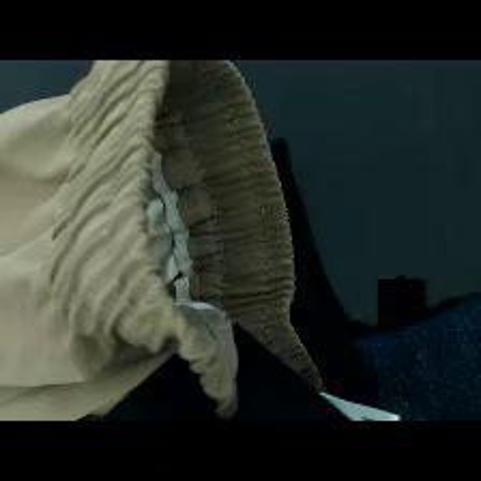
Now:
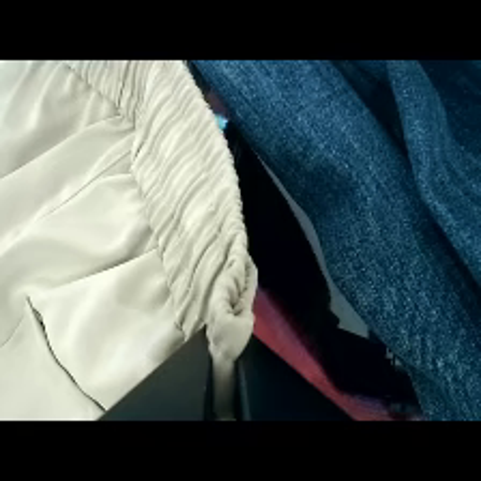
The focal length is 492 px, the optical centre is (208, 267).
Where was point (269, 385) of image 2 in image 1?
on the gripper
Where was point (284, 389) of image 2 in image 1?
on the gripper
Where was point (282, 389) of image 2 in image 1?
on the gripper
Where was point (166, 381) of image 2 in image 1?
on the gripper
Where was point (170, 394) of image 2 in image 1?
on the gripper
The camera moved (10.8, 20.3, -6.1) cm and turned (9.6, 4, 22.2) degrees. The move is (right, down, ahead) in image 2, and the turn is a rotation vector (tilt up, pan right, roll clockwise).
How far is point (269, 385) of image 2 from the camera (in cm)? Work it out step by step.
Match in image 1: it moves with the camera, so can't triangulate
Depth ≈ 11.8 cm
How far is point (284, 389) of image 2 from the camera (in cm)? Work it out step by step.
Match in image 1: it moves with the camera, so can't triangulate
Depth ≈ 11.5 cm
